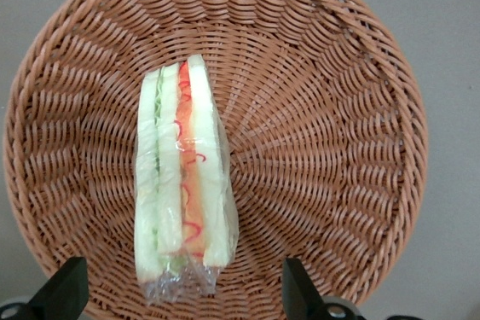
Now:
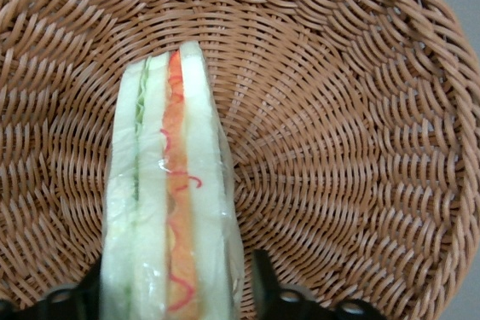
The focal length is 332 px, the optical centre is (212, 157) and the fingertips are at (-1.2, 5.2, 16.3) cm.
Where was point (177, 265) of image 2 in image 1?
[189, 213]
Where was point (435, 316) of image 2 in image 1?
[389, 266]
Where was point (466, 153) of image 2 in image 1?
[406, 138]
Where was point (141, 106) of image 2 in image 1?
[158, 104]
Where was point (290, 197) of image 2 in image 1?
[276, 178]
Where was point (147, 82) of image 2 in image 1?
[162, 86]
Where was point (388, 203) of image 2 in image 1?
[355, 182]
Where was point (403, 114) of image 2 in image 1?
[362, 110]
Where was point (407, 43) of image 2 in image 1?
[360, 55]
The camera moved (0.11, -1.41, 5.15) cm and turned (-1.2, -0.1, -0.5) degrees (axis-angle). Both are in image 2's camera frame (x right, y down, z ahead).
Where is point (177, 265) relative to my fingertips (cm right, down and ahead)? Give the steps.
Same point in image 1: (189, 213)
Lens distortion: small
Without the rotation = (189, 213) rotated by (1.2, 0.1, 0.5) degrees = (189, 206)
Parallax in y = 206 − 265 = -59 px
Pixels from centre = 206 − 157 = 49 px
Depth = (focal length × move down − pixels from centre × move ahead) / parallax = (332 × (-1.41) − 49 × 5.15) / (-59) = (-468.12 − 252.35) / (-59) = -720.47 / (-59) = 12.2 cm
Right of the camera = (x − centre x) × depth / focal length = (177 − 212) × 12.2 / 332 = -1.3 cm
Down from the camera = (y − centre y) × depth / focal length = (265 − 157) × 12.2 / 332 = 4.0 cm
From the fingertips = (right, down, depth) − fingertips = (-1.3, 4.0, 12.2) − (-1.2, 5.2, 16.3) = (-0.1, -1.2, -4.1) cm
Would closing now pinch that exact spot? no
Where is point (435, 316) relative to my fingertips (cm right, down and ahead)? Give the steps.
Same point in image 1: (389, 266)
Lens distortion: small
Without the rotation = (389, 266) rotated by (1.2, 0.1, 0.5) degrees = (388, 260)
Parallax in y = 260 − 316 = -56 px
Pixels from centre = 260 − 157 = 103 px
Depth = (focal length × move down − pixels from centre × move ahead) / parallax = (332 × (-1.41) − 103 × 5.15) / (-56) = (-468.12 − 530.45) / (-56) = -998.57 / (-56) = 17.8 cm
Right of the camera ≈ 12.1 cm
Down from the camera ≈ 8.6 cm
From the fingertips = (right, down, depth) − fingertips = (12.1, 8.6, 17.8) − (-1.2, 5.2, 16.3) = (13.3, 3.4, 1.5) cm
Would closing now pinch that exact spot? no
